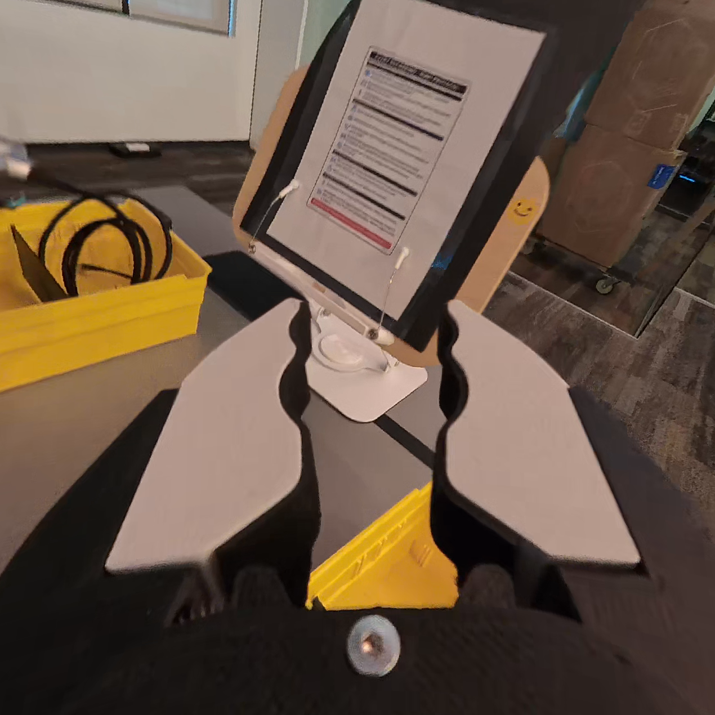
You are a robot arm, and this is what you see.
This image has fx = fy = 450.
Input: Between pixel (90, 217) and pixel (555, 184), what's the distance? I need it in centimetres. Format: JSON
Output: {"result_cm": 309.1}
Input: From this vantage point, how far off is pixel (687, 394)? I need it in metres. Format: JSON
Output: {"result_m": 2.193}
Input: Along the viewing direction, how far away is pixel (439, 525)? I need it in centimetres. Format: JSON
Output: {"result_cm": 7.7}
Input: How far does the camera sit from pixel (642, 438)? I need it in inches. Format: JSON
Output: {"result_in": 72.2}
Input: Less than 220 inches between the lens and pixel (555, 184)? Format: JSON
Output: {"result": true}
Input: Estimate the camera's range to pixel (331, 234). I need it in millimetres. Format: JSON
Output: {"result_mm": 495}
